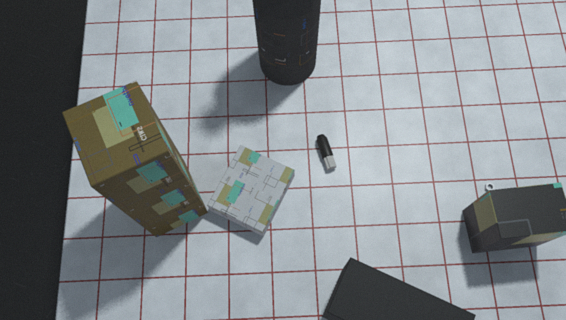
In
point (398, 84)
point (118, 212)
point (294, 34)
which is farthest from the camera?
point (398, 84)

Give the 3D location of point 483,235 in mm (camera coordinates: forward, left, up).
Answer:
(567, -220, -83)

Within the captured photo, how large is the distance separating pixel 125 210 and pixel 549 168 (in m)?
0.50

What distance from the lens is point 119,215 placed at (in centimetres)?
63.0

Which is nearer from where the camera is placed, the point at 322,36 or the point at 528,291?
the point at 528,291

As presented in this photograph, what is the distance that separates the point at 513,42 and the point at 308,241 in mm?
391

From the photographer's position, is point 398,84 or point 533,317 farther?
point 398,84

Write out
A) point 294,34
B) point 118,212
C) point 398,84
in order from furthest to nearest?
point 398,84, point 118,212, point 294,34

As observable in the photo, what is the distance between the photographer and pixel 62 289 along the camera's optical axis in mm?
601

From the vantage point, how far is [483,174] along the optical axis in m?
0.64

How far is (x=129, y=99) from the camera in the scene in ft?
1.45

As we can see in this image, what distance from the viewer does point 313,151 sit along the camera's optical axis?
65.3cm

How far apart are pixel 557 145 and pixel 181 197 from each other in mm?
468

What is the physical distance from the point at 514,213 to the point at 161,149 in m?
0.36

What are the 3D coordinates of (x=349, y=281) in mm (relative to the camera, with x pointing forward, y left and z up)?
(506, -65, -119)

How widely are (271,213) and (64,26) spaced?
116.1 centimetres

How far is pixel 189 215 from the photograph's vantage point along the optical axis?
60.3cm

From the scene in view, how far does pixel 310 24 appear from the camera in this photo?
57.0cm

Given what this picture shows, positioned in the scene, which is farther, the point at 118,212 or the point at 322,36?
the point at 322,36

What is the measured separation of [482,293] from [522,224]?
0.361ft

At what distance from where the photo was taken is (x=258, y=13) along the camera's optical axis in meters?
0.56

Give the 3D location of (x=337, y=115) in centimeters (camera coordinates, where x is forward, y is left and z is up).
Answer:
(66.9, -7.0, 5.8)

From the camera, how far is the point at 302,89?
0.68 metres
